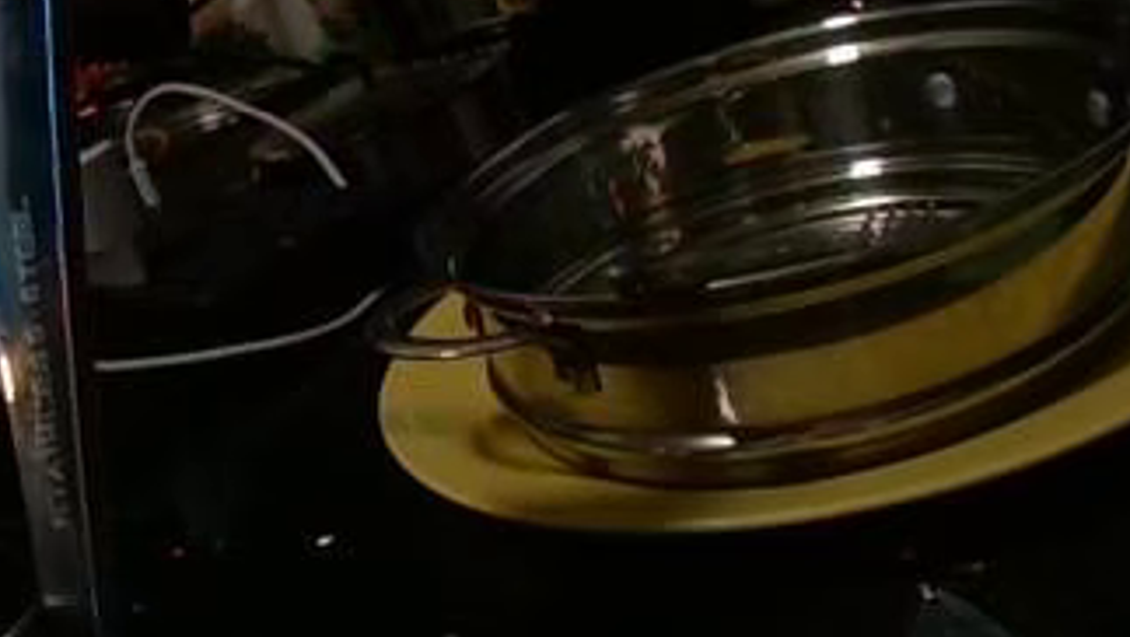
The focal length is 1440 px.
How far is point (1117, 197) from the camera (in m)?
0.266
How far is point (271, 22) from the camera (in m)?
0.724
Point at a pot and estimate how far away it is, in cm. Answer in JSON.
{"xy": [848, 166], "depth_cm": 36.7}
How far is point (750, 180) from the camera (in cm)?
37.5
